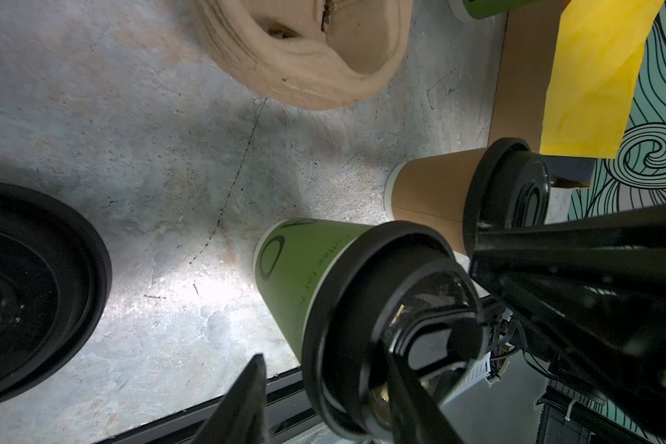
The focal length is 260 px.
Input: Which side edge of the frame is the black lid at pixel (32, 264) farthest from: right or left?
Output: right
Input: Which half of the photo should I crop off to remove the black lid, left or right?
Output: left
